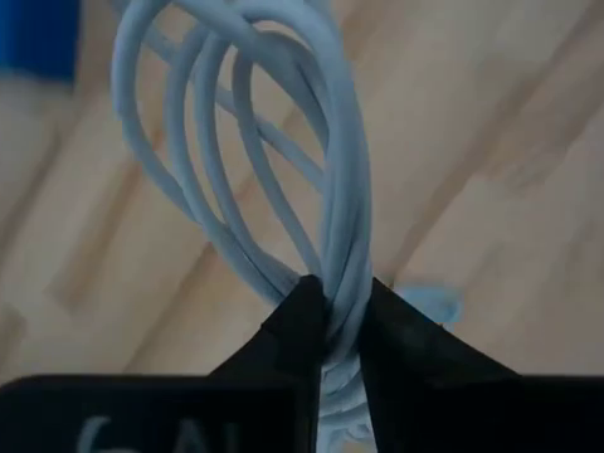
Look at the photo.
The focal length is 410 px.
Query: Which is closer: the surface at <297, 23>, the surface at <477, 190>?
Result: The surface at <297, 23>.
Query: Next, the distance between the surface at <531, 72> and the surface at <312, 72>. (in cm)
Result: 28.0 cm.
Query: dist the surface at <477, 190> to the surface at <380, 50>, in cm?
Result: 13.0 cm.
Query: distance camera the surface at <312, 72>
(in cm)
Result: 9.1 cm.
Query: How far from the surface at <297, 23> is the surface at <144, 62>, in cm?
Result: 26.9 cm.
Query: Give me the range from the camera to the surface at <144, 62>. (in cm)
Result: 31.1 cm.
